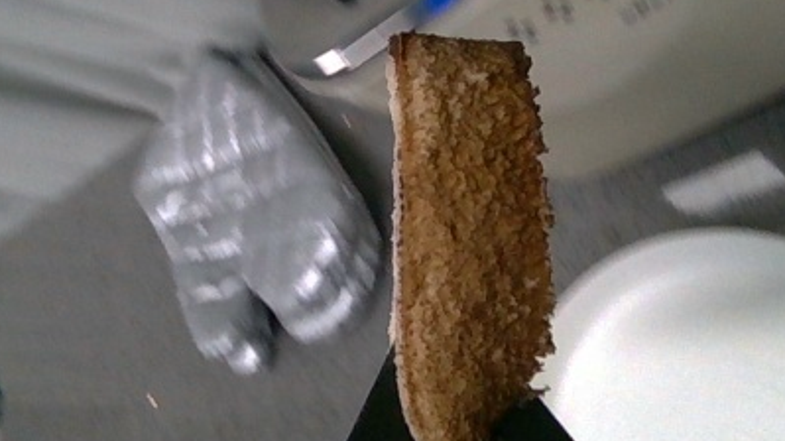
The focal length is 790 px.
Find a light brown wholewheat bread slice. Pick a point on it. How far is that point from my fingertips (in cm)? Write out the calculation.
Where the fingertips would meet: at (416, 347), depth ≈ 10.0 cm
Light brown wholewheat bread slice: at (475, 298), depth ≈ 8.0 cm
Forward = object depth − fingertip depth = 8.0 − 10.0 = -2.0 cm
Right of the fingertips ≈ 0.4 cm
Down from the fingertips ≈ -0.9 cm
Total distance = √(forward² + right² + down²) = √((-2.0)² + 0.4² + (-0.9)²) = 2.2 cm
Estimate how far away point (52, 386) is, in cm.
76.3
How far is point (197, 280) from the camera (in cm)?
55.6
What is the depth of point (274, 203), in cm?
50.7
